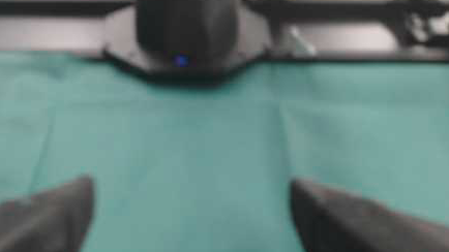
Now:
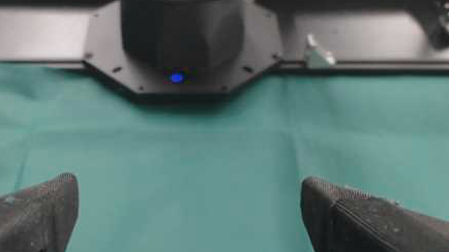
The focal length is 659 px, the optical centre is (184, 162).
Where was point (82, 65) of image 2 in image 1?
[101, 53]
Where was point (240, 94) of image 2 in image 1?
[235, 76]
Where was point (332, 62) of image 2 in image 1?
[313, 51]
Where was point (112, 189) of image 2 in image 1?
[127, 141]
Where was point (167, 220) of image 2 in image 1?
[174, 162]
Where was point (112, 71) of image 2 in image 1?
[127, 56]
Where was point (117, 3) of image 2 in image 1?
[131, 8]
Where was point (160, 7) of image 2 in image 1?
[169, 0]
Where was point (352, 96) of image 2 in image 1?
[331, 79]
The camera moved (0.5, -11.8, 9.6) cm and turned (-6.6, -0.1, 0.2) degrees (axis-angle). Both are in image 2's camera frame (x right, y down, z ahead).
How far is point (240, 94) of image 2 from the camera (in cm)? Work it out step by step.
In image 1: (235, 76)
Lens distortion: small
Without the rotation = (235, 76) rotated by (6.6, 0.1, -0.2) degrees = (237, -3)
Parallax in y = -3 - 94 = -97 px
Pixels from centre = -3 - 162 = -165 px
Depth = (focal length * move down - pixels from centre * move ahead) / parallax = (659 * (-11.8) - (-165) * 9.6) / (-97) = (-7776.2 - (-1584)) / (-97) = -6192.2 / (-97) = 63.8 cm
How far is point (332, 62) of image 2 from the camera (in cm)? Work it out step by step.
In image 1: (313, 51)
Lens distortion: small
Without the rotation = (313, 51) rotated by (6.6, 0.1, -0.2) degrees = (317, -29)
Parallax in y = -29 - 62 = -91 px
Pixels from centre = -29 - 162 = -191 px
Depth = (focal length * move down - pixels from centre * move ahead) / parallax = (659 * (-11.8) - (-191) * 9.6) / (-91) = (-7776.2 - (-1833.6)) / (-91) = -5942.6 / (-91) = 65.3 cm
